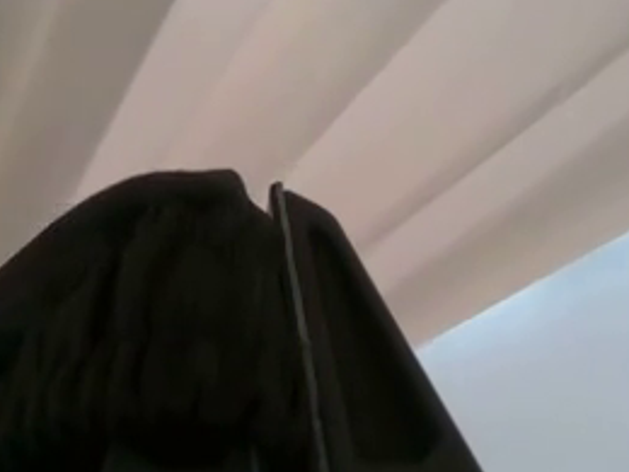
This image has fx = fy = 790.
Q1. How far off is the surface at (543, 357) from whoever took this picture? Measure in inches. A rough figure will do.
A1. 40

Q2. please estimate depth for the surface at (395, 226)
Measure in inches. A rough figure will do.
A2. 37

Q3. How far from the camera would you say the surface at (480, 216) is? Measure in inches. A rough figure will do.
A3. 37

Q4. Compute the depth difference, the surface at (472, 352) minus the surface at (470, 8). Measure in inches. A rough figure will do.
A4. 18

Q5. Straight-line distance, the surface at (538, 93) to the surface at (429, 272)? Measure in inches. A rough figure will do.
A5. 14

Q6. How far does the camera sit from the surface at (538, 93)? Measure in inches. A rough figure will do.
A6. 30

